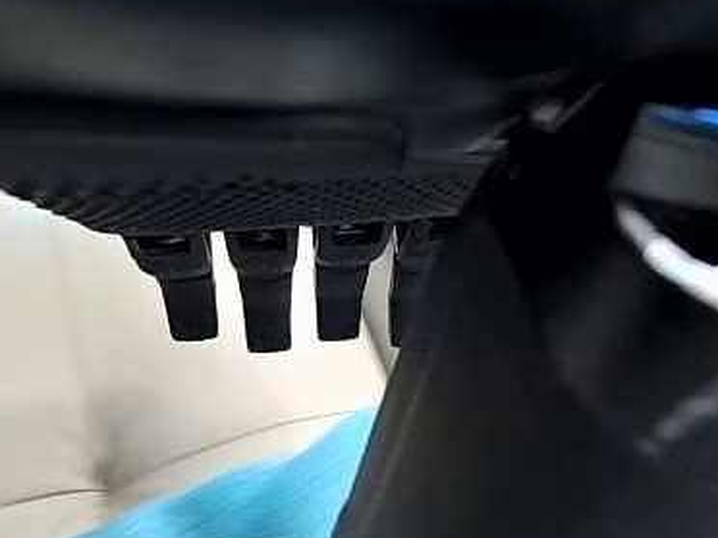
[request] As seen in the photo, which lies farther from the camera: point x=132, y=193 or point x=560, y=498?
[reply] Point x=132, y=193.
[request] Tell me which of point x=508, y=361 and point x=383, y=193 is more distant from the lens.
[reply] Point x=383, y=193.
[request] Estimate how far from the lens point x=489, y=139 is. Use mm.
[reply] 64 millimeters.
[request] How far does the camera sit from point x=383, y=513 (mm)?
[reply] 66 millimeters.
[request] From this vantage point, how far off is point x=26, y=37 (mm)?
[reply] 49 millimeters.
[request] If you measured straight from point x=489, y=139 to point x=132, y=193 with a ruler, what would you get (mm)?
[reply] 44 millimeters.
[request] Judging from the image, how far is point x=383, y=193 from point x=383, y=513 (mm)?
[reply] 38 millimeters.
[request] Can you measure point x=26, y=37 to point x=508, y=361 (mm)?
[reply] 51 millimeters.
